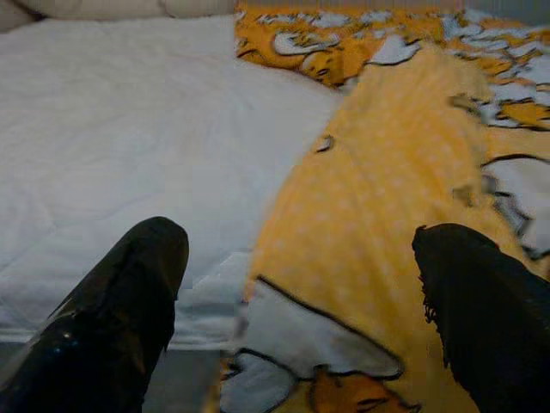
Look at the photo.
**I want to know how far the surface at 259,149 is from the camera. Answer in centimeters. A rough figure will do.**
The camera is 49 cm from the surface at 259,149.

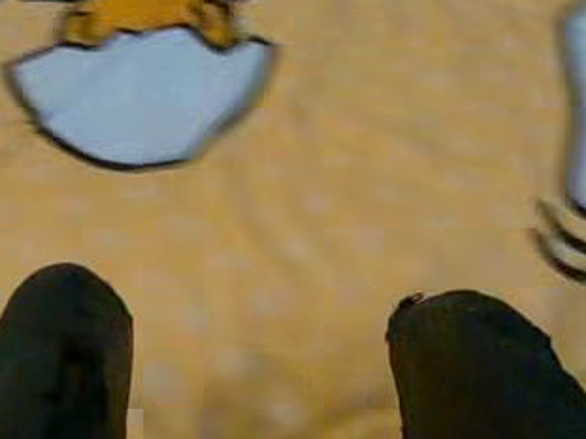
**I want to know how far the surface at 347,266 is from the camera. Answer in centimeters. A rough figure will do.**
The camera is 31 cm from the surface at 347,266.

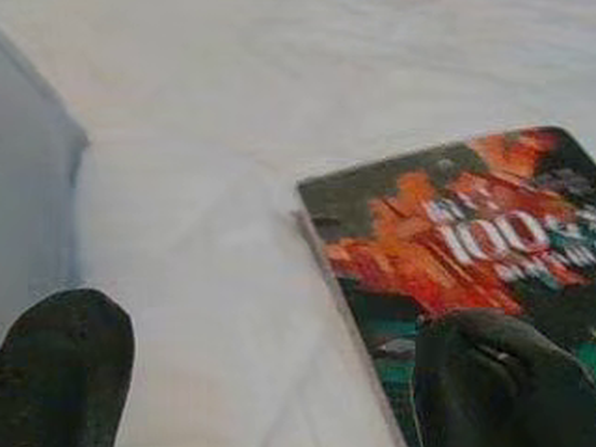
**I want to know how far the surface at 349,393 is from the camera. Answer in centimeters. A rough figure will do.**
The camera is 32 cm from the surface at 349,393.

